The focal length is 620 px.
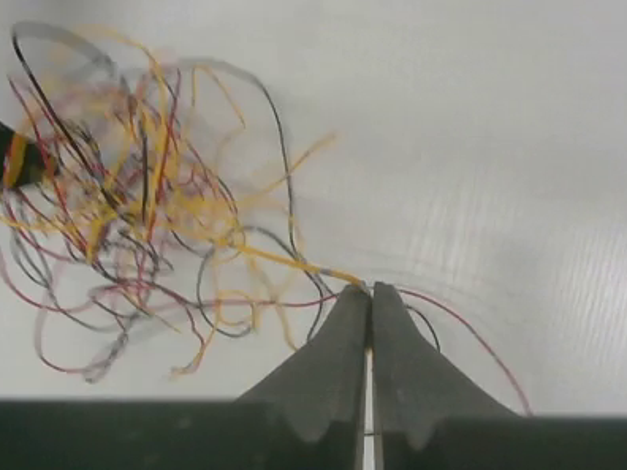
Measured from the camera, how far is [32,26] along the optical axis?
43.6 cm

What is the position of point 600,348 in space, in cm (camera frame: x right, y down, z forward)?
(15.2, 6.0, 31.2)

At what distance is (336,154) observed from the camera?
363 millimetres

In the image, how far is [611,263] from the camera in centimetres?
31.1

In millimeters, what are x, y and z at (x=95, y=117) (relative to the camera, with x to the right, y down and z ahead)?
(-141, -78, 417)

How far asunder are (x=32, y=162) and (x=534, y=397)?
0.312 m

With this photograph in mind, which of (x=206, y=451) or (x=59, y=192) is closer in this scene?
(x=206, y=451)

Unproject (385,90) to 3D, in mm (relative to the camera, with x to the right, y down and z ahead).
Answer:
(42, -84, 354)

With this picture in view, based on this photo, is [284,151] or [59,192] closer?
[284,151]

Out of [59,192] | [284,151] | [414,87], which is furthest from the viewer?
[59,192]

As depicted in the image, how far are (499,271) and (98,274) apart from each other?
254 mm

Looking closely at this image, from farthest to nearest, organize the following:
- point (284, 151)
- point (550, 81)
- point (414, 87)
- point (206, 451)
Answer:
1. point (284, 151)
2. point (414, 87)
3. point (550, 81)
4. point (206, 451)

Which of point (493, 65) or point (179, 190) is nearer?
point (493, 65)

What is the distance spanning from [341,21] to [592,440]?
0.360m

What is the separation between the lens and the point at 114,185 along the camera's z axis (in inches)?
16.08

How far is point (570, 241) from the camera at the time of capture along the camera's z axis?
0.318 m

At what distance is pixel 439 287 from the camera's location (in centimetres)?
34.1

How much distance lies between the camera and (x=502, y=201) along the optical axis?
330 millimetres

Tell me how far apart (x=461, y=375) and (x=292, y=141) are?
295 mm

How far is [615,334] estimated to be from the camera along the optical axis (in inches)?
12.21

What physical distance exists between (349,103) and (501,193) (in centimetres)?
10.3

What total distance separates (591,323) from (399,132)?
149 mm

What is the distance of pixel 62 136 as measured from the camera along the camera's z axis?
42.0cm
